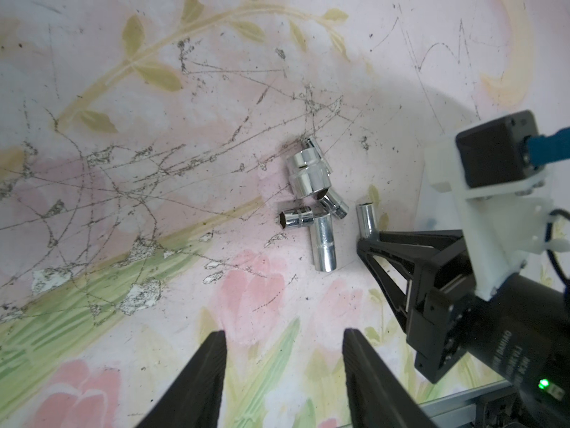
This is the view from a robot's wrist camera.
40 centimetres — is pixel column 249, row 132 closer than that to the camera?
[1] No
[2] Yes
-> [2] Yes
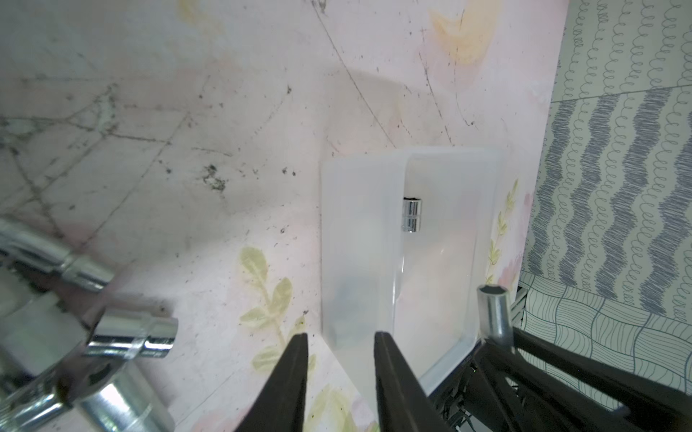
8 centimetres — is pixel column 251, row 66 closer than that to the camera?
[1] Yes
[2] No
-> [2] No
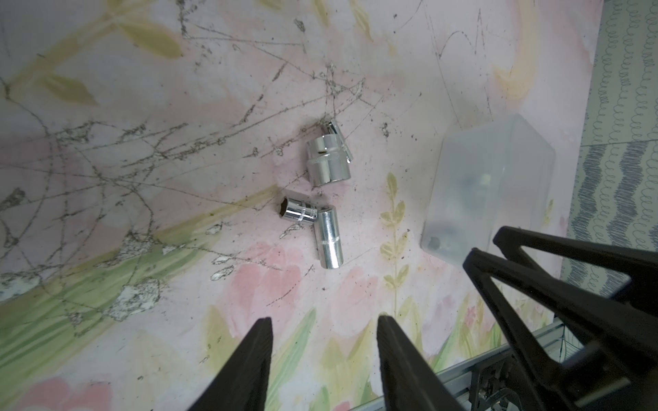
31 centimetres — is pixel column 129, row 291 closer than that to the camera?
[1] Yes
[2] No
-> [1] Yes
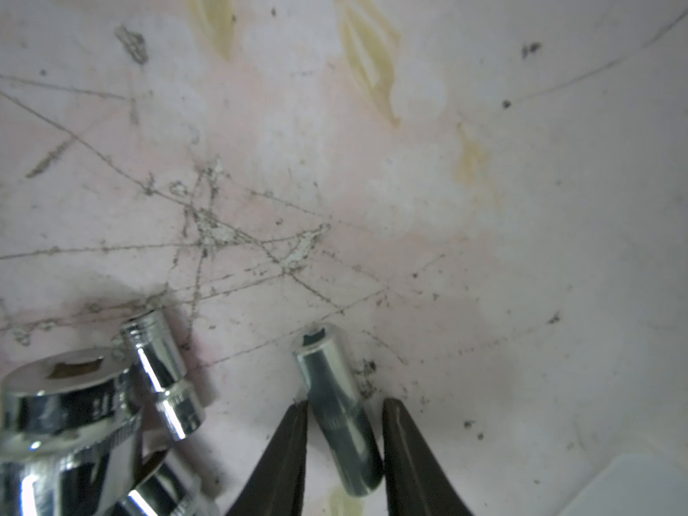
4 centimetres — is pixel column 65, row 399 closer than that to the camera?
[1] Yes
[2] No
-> [2] No
